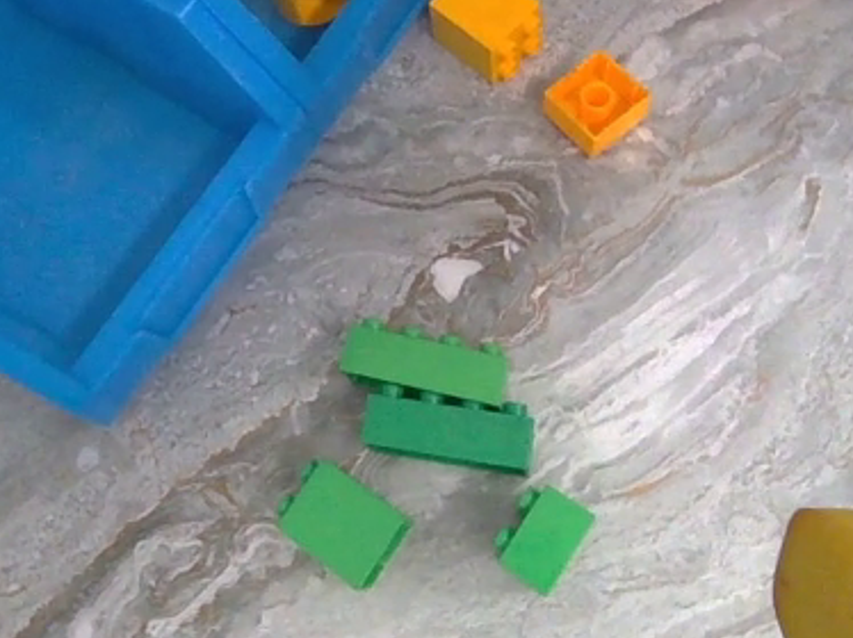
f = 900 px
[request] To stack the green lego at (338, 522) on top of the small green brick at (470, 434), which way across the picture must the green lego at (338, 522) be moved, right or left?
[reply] Right.
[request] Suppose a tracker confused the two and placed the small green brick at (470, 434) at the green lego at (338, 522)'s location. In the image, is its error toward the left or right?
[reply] Left.
